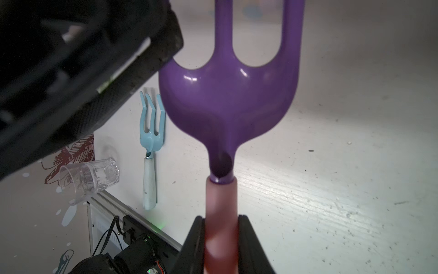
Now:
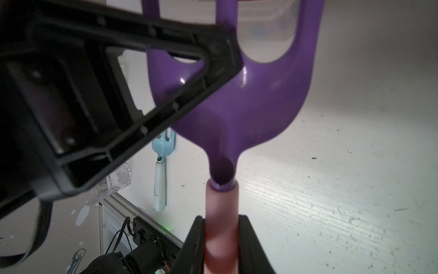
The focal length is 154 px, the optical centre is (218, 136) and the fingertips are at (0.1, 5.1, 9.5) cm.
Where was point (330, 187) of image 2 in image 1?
[327, 181]
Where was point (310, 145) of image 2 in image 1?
[308, 137]
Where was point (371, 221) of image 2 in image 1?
[370, 215]
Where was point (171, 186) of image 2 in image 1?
[161, 183]
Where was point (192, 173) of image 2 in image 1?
[183, 169]
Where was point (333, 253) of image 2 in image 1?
[329, 248]
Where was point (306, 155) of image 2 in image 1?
[303, 147]
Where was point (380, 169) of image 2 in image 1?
[380, 161]
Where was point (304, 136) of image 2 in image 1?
[301, 127]
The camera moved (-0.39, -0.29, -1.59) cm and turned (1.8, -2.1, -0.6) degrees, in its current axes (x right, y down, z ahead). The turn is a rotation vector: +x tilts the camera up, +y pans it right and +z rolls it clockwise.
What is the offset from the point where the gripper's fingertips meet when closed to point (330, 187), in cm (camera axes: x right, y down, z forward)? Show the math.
Same point in image 1: (327, 181)
Lens distortion: small
With the camera's turn undone = (327, 181) rotated by (-1.8, 2.1, 0.6) degrees = (336, 189)
Parallax in x = 336 - 330 = 6 px, too small to triangulate
Depth by eye ≈ 18.6 cm
Right of the camera ≈ 13.6 cm
Down from the camera ≈ 5.8 cm
From the fingertips = (right, down, depth) - fingertips = (13.6, 5.8, 18.6) - (0.1, 5.1, 9.5) = (13.5, 0.7, 9.1) cm
Between the fingers? no
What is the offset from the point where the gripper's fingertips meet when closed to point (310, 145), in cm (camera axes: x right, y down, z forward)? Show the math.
Same point in image 1: (308, 137)
Lens distortion: small
With the camera's turn undone = (308, 137) rotated by (-1.8, 2.1, 0.6) degrees = (316, 143)
Parallax in x = 316 - 310 = 6 px, too small to triangulate
Depth by eye ≈ 19.2 cm
Right of the camera = (x - centre x) × depth / focal length = (310 - 218) × 19.2 / 154 = 11.5 cm
Down from the camera = (y - centre y) × depth / focal length = (145 - 136) × 19.2 / 154 = 1.1 cm
From the fingertips = (right, down, depth) - fingertips = (11.5, 1.1, 19.2) - (0.1, 5.1, 9.5) = (11.4, -4.0, 9.7) cm
Between the fingers? no
